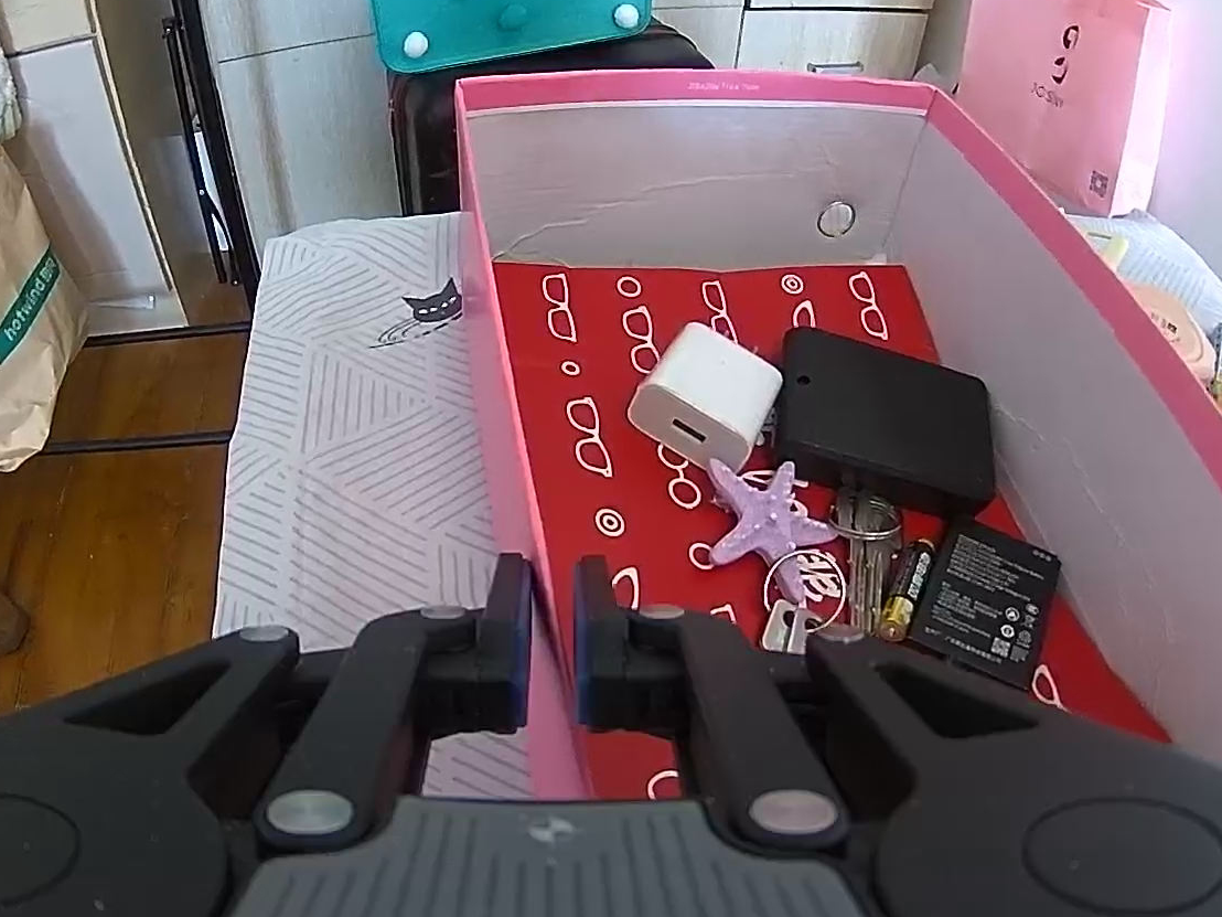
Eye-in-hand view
Question: The flat phone battery located at [984, 604] is not as close as the purple starfish to which side edge of the photo, left or right?
Answer: Left

Question: If a horizontal line sweeps up the photo from its bottom edge, which would it touch first, the white charger or the flat phone battery located at [984, 604]?
Answer: The flat phone battery

Question: Putting the white charger and the flat phone battery located at [984, 604] in a lunchbox without changing their sideways order in the image, on which side does the white charger end up: left or right?
Answer: Left

